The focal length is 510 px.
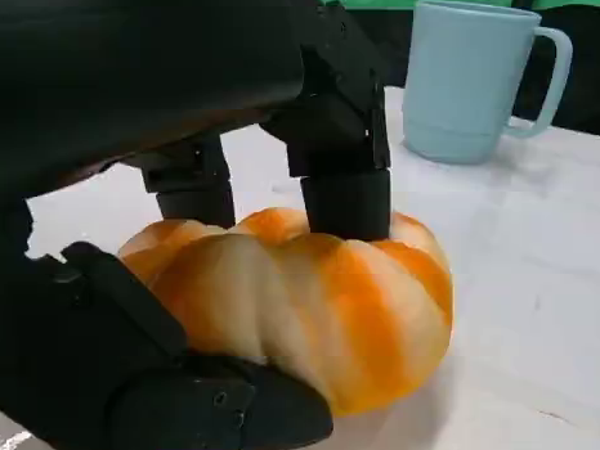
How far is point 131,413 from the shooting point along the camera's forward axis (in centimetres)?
8.1

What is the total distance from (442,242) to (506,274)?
0.113 ft

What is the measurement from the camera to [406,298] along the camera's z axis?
0.116 metres

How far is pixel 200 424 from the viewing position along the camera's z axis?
0.289ft

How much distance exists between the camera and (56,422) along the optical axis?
7.6 centimetres

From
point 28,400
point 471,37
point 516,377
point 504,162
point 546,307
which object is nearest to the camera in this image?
point 28,400

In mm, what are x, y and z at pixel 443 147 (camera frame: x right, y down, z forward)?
(95, -52, 334)

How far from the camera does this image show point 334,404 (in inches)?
4.57

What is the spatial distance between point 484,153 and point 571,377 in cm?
19.9

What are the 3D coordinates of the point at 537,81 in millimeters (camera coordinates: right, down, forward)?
(291, -177, 614)

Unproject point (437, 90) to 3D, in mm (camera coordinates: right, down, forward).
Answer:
(87, -85, 320)

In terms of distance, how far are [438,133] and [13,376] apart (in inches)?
11.87

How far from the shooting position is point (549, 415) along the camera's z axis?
0.509 feet

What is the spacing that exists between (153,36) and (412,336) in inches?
3.28

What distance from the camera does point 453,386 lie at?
6.44 inches

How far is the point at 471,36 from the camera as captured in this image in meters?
0.297

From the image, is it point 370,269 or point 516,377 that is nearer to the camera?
point 370,269

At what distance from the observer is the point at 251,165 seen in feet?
1.048

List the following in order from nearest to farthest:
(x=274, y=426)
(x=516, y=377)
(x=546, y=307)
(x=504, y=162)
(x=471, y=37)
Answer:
(x=274, y=426), (x=516, y=377), (x=546, y=307), (x=471, y=37), (x=504, y=162)

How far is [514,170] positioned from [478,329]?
0.617 ft

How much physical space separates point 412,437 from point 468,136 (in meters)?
0.231

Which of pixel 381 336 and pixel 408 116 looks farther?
pixel 408 116

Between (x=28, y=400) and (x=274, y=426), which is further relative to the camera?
(x=274, y=426)
